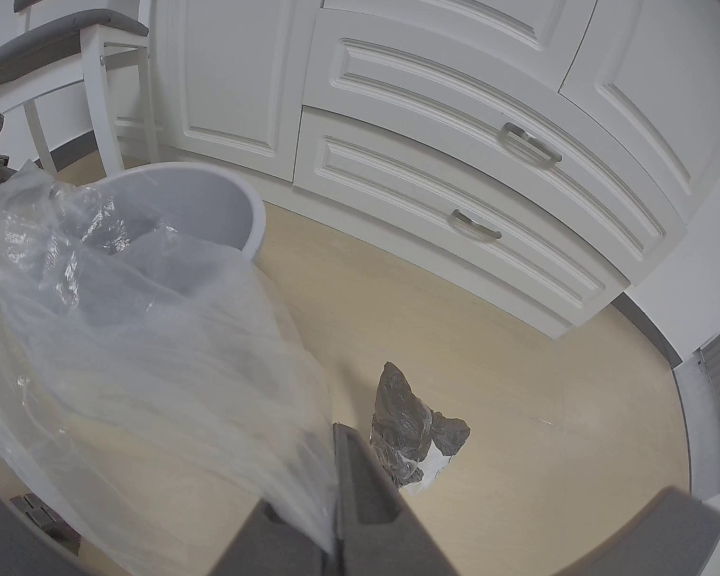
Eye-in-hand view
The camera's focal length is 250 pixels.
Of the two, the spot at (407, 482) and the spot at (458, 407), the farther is the spot at (458, 407).
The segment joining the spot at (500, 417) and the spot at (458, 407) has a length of 4 inches.
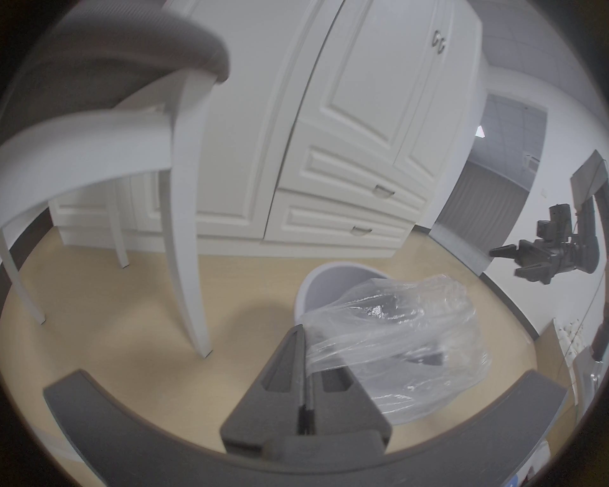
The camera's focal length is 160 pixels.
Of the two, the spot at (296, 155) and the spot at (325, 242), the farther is the spot at (325, 242).
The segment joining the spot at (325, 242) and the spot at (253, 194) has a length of 13 inches.
